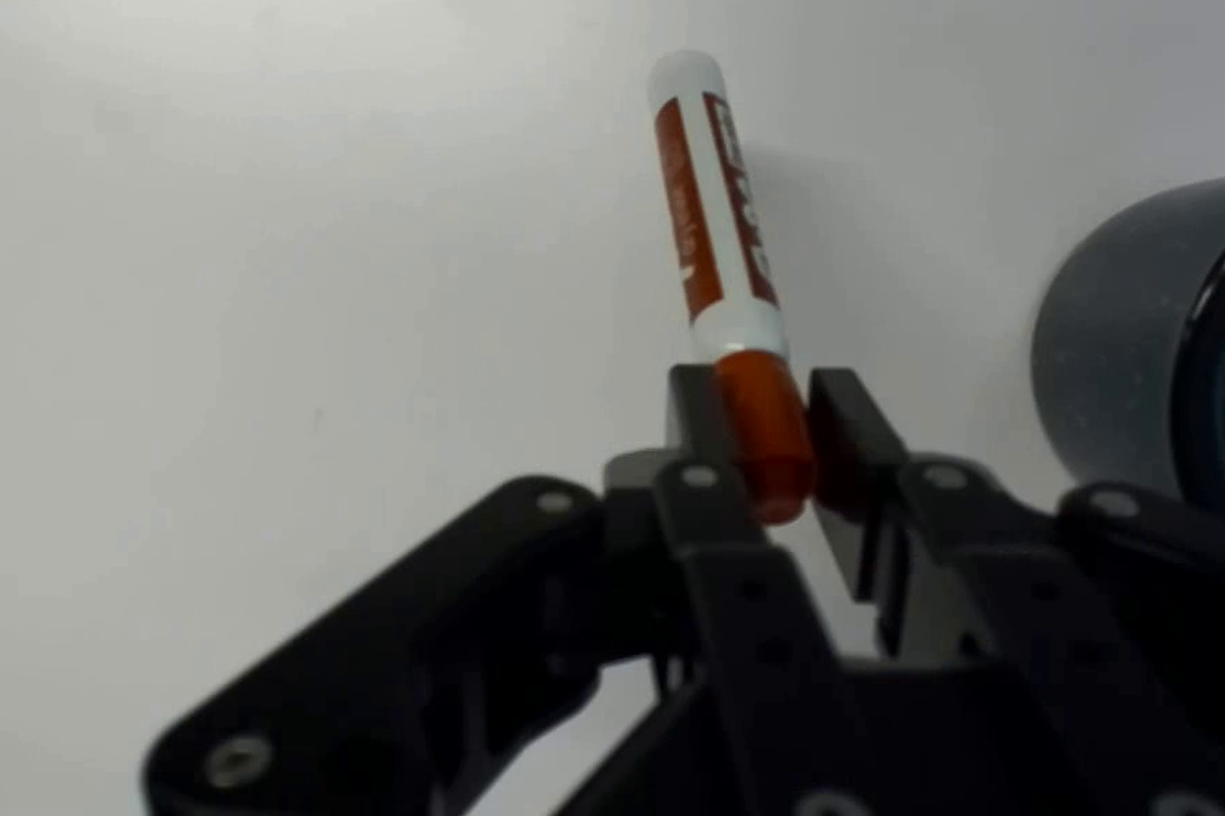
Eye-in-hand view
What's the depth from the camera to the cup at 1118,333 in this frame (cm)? 21.8cm
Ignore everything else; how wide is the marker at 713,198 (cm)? 1.5cm
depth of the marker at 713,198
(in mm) 198mm
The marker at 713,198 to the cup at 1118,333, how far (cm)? 9.6cm
